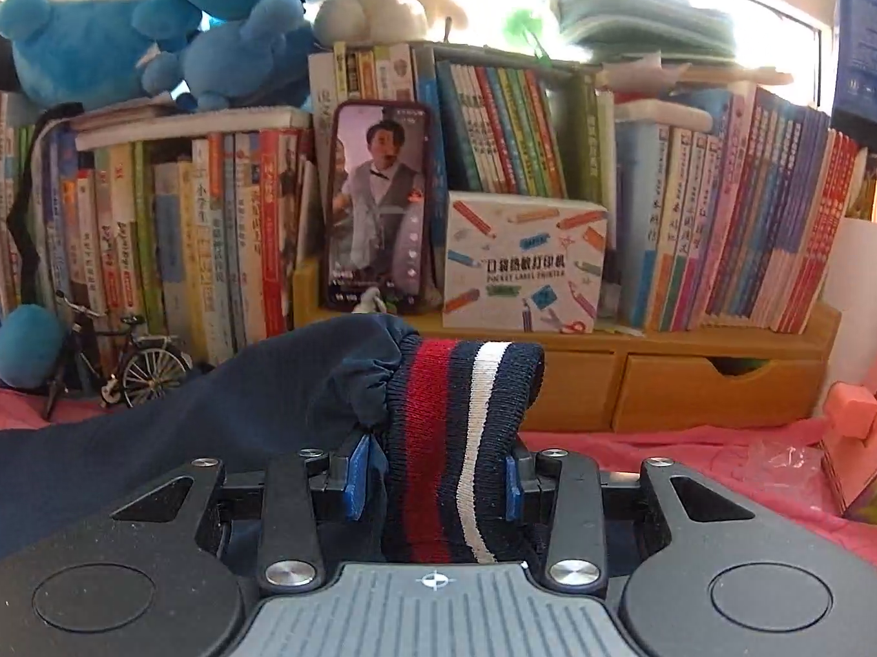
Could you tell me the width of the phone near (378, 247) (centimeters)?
7.3 centimeters.
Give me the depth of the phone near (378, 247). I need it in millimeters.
357 millimeters.
